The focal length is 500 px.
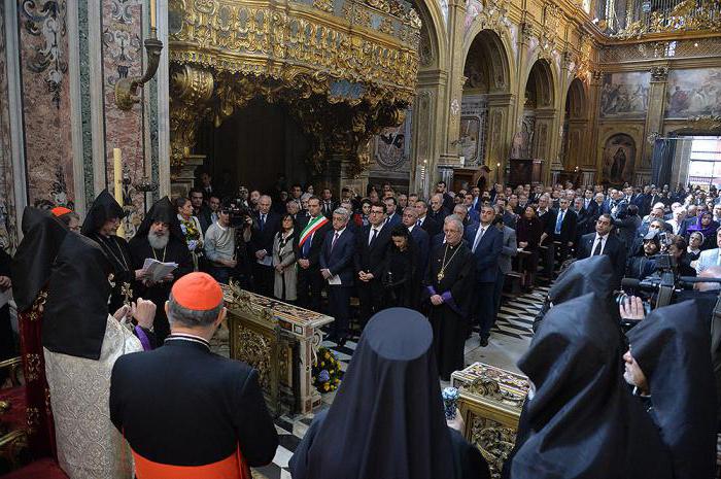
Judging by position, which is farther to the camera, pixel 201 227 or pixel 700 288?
pixel 201 227

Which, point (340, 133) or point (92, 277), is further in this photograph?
point (340, 133)

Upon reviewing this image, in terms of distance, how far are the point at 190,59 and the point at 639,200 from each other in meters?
15.6

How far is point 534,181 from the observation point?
19219mm

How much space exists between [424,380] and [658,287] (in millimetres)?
2377

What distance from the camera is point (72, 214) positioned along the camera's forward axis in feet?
13.7

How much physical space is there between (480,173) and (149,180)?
1332cm

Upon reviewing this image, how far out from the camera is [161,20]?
18.8 ft

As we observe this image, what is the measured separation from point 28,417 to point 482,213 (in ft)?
17.8

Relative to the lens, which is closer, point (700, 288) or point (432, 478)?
point (432, 478)

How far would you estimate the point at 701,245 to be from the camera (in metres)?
7.05

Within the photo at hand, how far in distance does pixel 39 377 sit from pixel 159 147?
361cm

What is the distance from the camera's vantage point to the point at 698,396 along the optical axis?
5.63 feet

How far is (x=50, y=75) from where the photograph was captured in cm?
498

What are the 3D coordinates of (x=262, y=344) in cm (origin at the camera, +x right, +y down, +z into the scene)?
(-96, 102, 483)

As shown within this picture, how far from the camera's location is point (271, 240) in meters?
7.39

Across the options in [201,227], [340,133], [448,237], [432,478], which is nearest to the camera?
[432,478]

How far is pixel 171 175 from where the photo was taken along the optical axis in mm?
7570

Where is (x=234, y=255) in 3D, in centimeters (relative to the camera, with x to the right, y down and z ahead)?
(-173, 23, 682)

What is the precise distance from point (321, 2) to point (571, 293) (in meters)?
6.27

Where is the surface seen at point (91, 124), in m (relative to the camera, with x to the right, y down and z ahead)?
(-2.79, -1.19, 5.14)

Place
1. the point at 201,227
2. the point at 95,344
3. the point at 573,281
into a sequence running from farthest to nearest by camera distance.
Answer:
the point at 201,227 > the point at 573,281 > the point at 95,344

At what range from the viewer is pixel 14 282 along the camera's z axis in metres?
2.71
